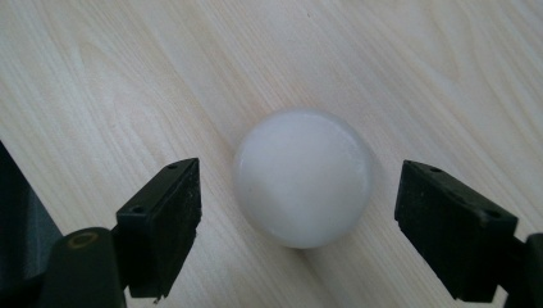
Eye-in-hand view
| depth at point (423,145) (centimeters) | 15.8 |
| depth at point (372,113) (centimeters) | 15.9 |
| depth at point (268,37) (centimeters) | 16.2 |
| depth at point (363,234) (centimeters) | 15.6 |
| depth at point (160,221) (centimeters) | 6.8 |
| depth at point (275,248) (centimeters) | 15.5 |
